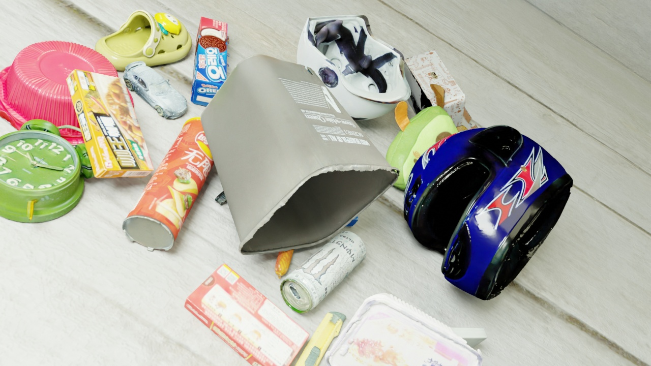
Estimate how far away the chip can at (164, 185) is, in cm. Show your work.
Edge pixels: (201, 122), (129, 239)
Physical size parallel to the image plane ≈ 19.7 cm
Apparent size = sqrt((201 - 129)^2 + (239 - 122)^2) = 137 px
Focal length ≈ 470 px
Depth = focal length * physical size / apparent size = 470 * 19.7 / 137 = 67.6 cm
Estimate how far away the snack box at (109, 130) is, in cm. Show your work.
Edge pixels: (93, 72), (125, 177)
Physical size parallel to the image plane ≈ 15.0 cm
Apparent size = sqrt((125 - 93)^2 + (177 - 72)^2) = 110 px
Depth = focal length * physical size / apparent size = 470 * 15.0 / 110 = 64.1 cm
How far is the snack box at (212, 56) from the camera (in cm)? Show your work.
Edge pixels: (215, 20), (207, 105)
Physical size parallel to the image plane ≈ 16.4 cm
Apparent size = sqrt((215 - 207)^2 + (105 - 20)^2) = 85 px
Depth = focal length * physical size / apparent size = 470 * 16.4 / 85 = 90.7 cm
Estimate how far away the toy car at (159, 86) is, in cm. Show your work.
Edge pixels: (126, 66), (183, 114)
Physical size parallel to the image plane ≈ 12.8 cm
Apparent size = sqrt((183 - 126)^2 + (114 - 66)^2) = 75 px
Depth = focal length * physical size / apparent size = 470 * 12.8 / 75 = 80.2 cm
